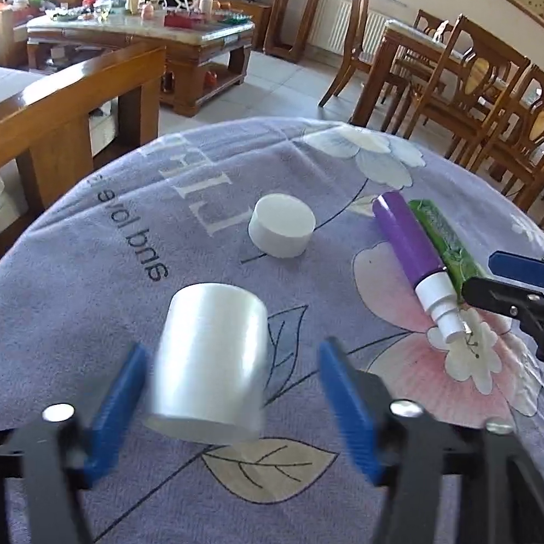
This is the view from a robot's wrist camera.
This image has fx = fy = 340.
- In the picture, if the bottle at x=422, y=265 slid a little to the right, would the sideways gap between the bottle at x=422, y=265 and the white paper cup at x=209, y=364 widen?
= yes
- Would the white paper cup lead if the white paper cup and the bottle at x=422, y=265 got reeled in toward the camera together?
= yes
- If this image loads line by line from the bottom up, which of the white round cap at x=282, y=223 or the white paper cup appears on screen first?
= the white paper cup
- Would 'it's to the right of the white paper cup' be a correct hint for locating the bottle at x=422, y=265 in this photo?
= yes
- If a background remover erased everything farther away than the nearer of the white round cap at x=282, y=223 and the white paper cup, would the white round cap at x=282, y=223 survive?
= no
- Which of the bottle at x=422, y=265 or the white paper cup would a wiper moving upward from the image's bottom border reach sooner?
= the white paper cup
